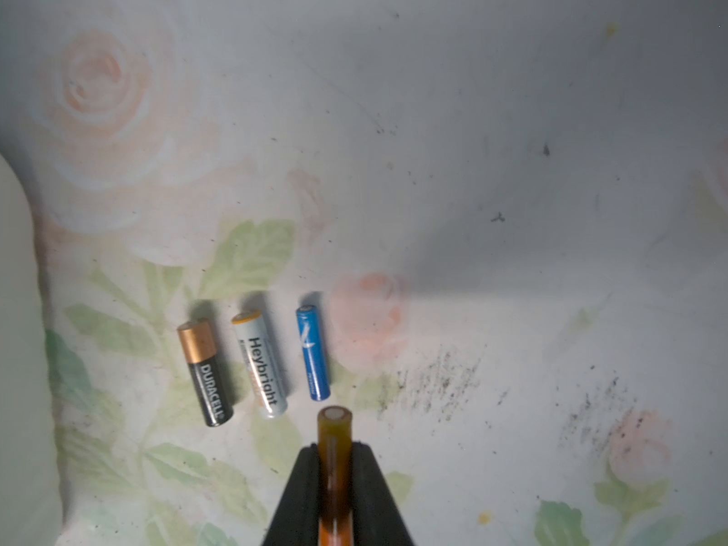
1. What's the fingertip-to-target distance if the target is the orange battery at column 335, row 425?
1.6 centimetres
